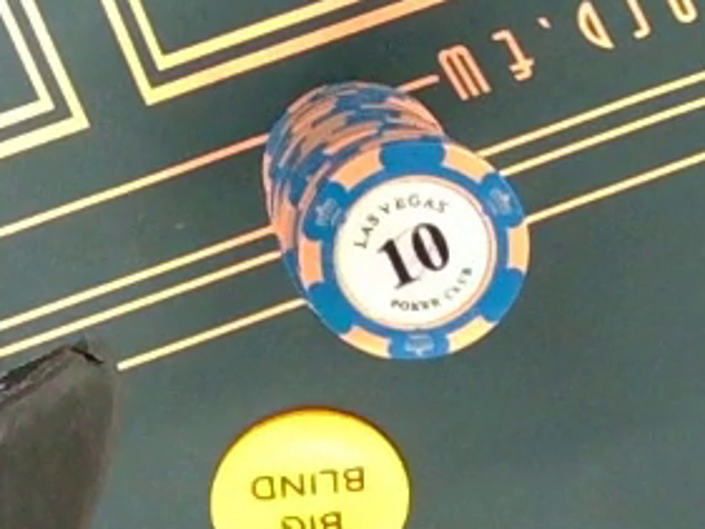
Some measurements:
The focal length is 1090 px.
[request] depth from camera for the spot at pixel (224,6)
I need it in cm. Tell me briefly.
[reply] Looks like 23.6cm.
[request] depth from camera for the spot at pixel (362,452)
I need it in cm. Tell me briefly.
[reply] Looks like 27.1cm.
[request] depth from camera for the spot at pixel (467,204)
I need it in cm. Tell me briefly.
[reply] Looks like 18.5cm.
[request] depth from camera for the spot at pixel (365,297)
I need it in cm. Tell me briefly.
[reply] Looks like 18.9cm.
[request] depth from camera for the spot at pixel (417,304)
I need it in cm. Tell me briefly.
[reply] Looks like 19.0cm.
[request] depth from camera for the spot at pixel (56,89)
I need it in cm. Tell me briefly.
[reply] Looks like 24.0cm.
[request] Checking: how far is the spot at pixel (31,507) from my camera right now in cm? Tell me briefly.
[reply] 12.8cm from the camera.
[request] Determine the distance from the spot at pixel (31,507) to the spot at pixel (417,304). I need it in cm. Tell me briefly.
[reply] 8.1cm
